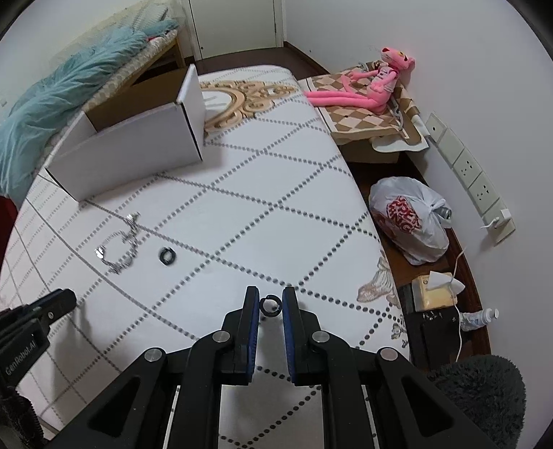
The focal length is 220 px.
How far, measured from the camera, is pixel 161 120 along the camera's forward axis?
0.156 m

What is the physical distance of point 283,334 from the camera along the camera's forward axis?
12.6cm

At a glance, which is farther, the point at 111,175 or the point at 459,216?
the point at 459,216

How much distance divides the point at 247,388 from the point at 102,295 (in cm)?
13.8

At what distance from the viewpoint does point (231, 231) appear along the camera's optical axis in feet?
0.542

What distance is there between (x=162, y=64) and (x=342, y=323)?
2.620 meters

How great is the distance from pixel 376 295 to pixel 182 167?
20.7 cm

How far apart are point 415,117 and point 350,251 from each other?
714 mm

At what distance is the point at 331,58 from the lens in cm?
108.3

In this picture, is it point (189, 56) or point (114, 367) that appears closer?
point (114, 367)

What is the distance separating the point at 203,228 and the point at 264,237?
0.160 ft

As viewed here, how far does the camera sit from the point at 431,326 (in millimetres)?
454

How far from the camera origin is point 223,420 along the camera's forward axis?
0.095 m

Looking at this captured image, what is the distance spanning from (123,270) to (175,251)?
0.051m

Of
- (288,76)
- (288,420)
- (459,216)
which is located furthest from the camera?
(459,216)

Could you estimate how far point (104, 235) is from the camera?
168 millimetres

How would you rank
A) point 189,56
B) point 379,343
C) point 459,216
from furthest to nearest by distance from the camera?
point 189,56 > point 459,216 > point 379,343

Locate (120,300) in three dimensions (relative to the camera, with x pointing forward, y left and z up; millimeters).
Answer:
(136, 123, -58)

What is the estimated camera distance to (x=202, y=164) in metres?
0.207

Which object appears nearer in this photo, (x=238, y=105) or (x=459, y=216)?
(x=238, y=105)

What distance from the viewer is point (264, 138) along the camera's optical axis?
22.3 centimetres

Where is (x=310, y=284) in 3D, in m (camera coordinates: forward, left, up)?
(0.142, -0.023, -0.039)

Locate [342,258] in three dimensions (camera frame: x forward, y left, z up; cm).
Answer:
(15.0, -4.6, -2.4)
